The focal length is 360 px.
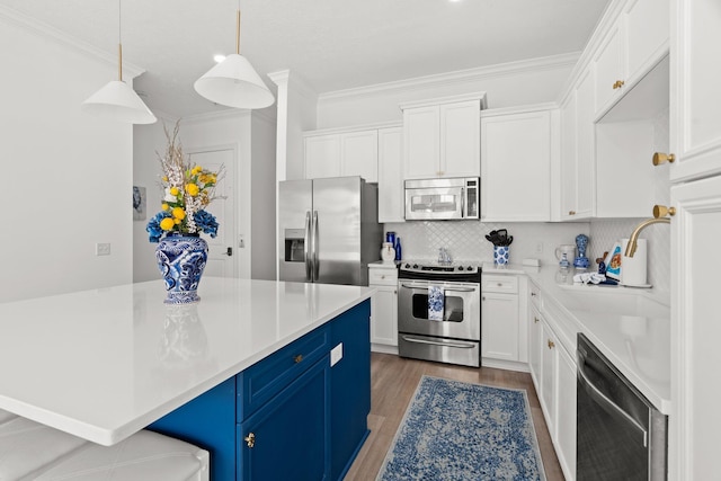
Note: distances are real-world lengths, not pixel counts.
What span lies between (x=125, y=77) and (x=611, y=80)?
4.11 m

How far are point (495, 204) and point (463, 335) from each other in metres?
1.27

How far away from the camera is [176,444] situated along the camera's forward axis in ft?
3.39

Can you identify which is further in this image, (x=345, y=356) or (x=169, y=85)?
(x=169, y=85)

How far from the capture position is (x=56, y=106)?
3.03 metres

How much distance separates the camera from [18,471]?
0.94 meters

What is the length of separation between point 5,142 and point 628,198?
4351mm

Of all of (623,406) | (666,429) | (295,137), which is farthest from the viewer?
(295,137)

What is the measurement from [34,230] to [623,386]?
3.86m

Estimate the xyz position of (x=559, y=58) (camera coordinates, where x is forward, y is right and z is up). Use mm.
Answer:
(3504, 1929, 1770)

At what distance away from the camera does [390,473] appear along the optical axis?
6.07 feet

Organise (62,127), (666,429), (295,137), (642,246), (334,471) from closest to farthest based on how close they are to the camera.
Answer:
(666,429)
(334,471)
(642,246)
(62,127)
(295,137)

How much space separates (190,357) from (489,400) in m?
2.33

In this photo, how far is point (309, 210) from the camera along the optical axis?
3.62 metres

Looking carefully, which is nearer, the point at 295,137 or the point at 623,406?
the point at 623,406

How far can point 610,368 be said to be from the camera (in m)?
1.15

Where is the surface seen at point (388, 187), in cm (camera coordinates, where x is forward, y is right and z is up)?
(384, 29, 56)

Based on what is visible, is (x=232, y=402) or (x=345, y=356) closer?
(x=232, y=402)

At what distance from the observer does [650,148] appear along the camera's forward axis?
215 centimetres

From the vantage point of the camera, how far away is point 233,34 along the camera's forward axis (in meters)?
3.07

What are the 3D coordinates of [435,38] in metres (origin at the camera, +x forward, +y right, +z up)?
(3.18, 0.66, 1.77)

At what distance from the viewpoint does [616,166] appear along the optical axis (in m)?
2.20

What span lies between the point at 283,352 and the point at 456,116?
2.99 meters
